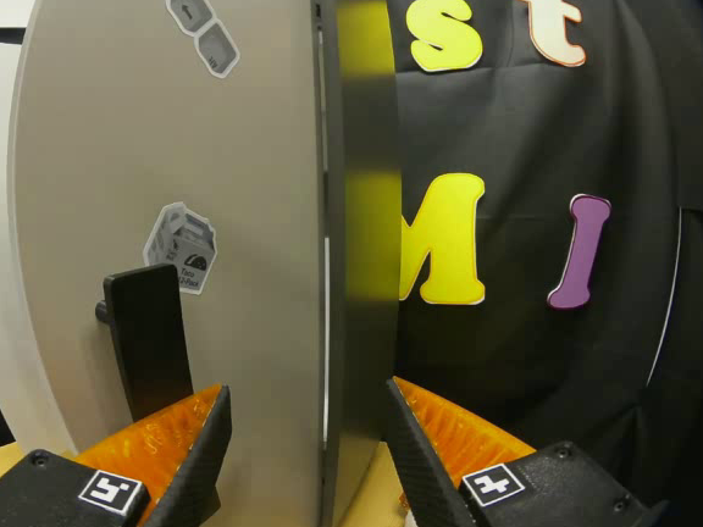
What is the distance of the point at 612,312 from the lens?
86.2 cm

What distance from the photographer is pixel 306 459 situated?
341mm

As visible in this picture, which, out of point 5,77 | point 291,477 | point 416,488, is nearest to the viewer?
point 416,488

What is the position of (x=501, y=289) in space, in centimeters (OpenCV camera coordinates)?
(35.9, 6.6, 90.7)

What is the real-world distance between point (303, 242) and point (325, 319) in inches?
3.60

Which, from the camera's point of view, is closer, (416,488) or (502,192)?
(416,488)

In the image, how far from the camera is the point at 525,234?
87.2 cm

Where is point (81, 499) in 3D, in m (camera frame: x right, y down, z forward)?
(-0.055, 0.059, 0.057)

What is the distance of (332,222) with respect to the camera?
1.117 feet

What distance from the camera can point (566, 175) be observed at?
82.7cm

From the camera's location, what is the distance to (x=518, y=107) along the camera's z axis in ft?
2.673

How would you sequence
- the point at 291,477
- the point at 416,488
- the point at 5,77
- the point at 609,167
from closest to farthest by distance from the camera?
the point at 416,488 → the point at 291,477 → the point at 5,77 → the point at 609,167

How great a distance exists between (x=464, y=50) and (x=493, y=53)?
7.3cm

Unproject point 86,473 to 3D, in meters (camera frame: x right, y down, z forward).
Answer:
(-0.059, 0.057, 0.066)

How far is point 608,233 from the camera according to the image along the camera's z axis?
0.831 m

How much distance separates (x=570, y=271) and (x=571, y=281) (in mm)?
27

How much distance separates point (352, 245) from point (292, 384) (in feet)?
0.480

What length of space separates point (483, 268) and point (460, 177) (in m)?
0.241

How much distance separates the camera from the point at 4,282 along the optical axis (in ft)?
1.494

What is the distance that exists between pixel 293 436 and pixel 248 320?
0.484 ft

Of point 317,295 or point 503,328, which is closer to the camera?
point 317,295

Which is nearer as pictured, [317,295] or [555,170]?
[317,295]

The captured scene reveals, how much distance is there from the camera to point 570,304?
0.877 m
